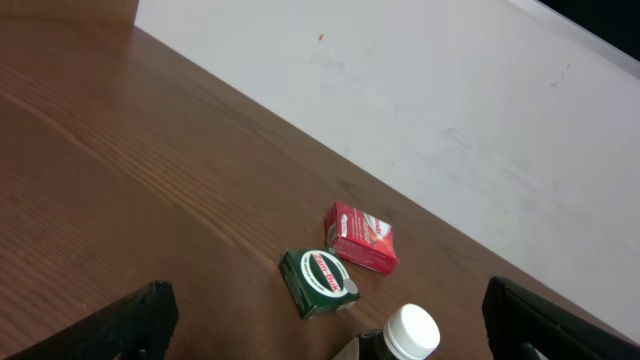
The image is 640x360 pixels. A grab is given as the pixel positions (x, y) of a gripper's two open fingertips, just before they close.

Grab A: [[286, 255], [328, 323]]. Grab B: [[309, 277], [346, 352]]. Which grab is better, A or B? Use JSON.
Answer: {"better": "A", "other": "finger_hits_object"}

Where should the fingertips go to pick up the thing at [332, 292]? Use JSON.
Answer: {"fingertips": [[278, 255], [306, 329]]}

